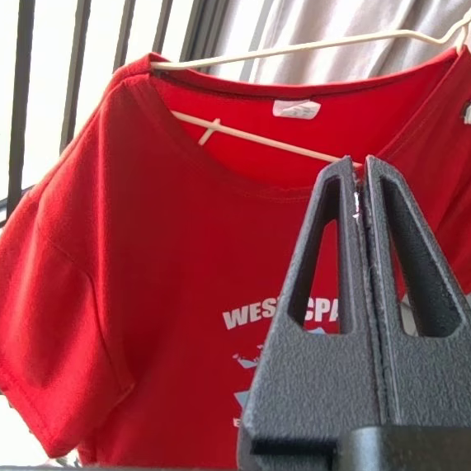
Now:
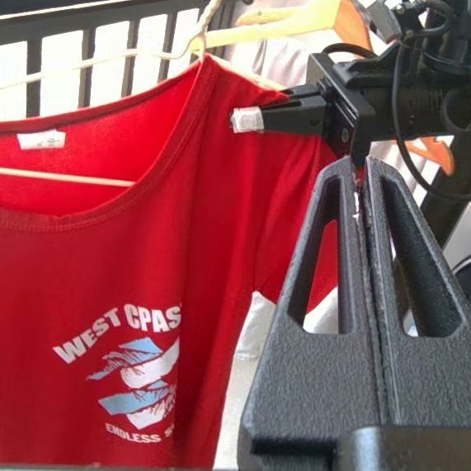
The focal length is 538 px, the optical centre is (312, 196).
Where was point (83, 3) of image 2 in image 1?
out of view
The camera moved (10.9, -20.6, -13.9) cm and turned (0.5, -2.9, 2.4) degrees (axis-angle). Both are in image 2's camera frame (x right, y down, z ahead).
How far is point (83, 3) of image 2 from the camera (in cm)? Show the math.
Match in image 1: out of view, so can't triangulate
Depth by eye ≈ 100.6 cm
